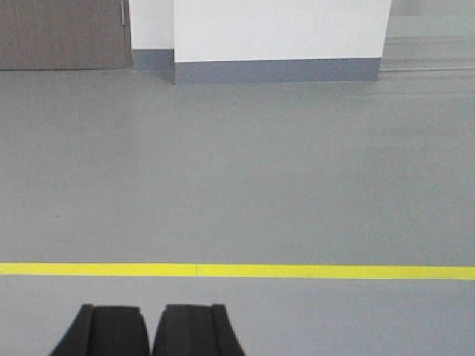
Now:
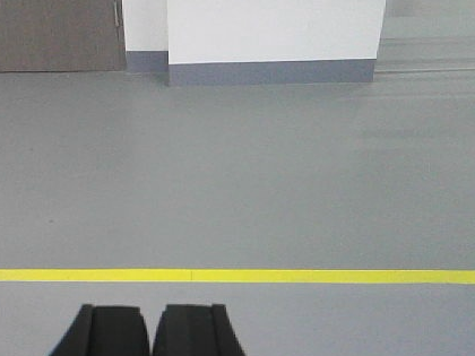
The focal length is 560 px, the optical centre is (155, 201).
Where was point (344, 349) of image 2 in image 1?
[347, 343]
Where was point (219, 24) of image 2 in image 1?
[225, 23]
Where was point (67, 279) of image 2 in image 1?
[73, 273]
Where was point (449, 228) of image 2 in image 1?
[452, 226]
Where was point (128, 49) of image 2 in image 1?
[134, 47]
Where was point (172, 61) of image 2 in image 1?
[178, 59]
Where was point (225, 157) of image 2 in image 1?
[230, 155]
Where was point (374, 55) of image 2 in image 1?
[380, 54]
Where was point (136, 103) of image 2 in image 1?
[142, 101]
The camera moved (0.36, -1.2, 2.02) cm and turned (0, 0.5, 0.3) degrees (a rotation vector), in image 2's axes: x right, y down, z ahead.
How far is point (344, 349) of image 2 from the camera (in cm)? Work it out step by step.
Match in image 1: (347, 343)
Lens distortion: small
Without the rotation = (347, 343) rotated by (0, -0.5, -0.3) degrees = (342, 342)
Shift in y = 342 − 349 = -7 px, too small to triangulate
Estimated depth ≈ 127.4 cm
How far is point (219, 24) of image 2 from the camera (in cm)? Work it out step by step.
Match in image 1: (225, 23)
Lens distortion: small
Without the rotation = (225, 23) rotated by (0, -0.5, -0.3) degrees = (219, 23)
Shift in y = 23 − 24 = -1 px, too small to triangulate
Estimated depth ≈ 256.8 cm
